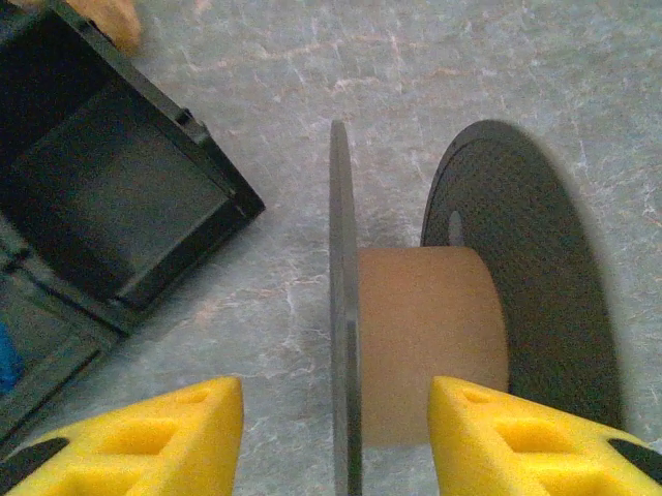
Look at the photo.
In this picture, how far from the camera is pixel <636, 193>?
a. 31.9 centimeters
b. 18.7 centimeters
a.

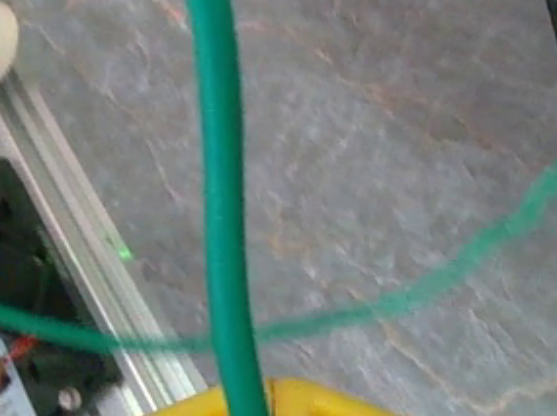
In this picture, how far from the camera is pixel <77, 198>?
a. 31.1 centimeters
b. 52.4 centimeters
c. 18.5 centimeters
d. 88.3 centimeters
b.

